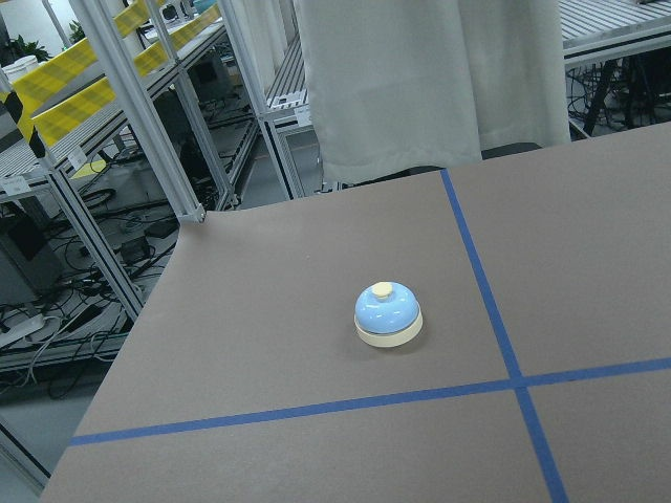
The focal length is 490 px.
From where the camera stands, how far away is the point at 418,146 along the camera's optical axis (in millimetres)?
1288

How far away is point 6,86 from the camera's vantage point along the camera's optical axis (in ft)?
4.234

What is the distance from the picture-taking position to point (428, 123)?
1.247m

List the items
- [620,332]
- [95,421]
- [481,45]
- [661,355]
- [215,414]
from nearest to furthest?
[661,355] < [620,332] < [215,414] < [95,421] < [481,45]

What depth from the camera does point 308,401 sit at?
1.428 feet

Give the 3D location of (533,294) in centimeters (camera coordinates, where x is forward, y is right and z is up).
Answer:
(47.4, 19.3, -4.0)

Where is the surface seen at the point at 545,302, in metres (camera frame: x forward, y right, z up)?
(0.462, 0.200, -0.046)

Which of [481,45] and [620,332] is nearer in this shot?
[620,332]

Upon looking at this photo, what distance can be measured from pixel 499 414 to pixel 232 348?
0.913 ft

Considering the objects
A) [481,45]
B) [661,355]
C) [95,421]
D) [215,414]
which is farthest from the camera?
[481,45]

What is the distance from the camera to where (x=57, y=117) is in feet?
4.855

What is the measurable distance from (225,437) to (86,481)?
0.128 m

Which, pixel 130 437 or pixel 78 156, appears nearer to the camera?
pixel 130 437

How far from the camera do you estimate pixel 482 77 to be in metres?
1.168

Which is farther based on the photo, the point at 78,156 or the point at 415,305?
the point at 78,156

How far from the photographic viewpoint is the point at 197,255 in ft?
2.319

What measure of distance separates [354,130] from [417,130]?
0.164 meters

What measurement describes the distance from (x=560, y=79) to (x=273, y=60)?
0.899 metres

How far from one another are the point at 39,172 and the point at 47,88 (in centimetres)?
28.6

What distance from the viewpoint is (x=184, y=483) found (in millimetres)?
397

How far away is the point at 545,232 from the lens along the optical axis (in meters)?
0.550

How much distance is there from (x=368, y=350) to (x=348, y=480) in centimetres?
13.1

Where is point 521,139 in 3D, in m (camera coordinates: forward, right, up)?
(1.254, 0.480, 0.293)
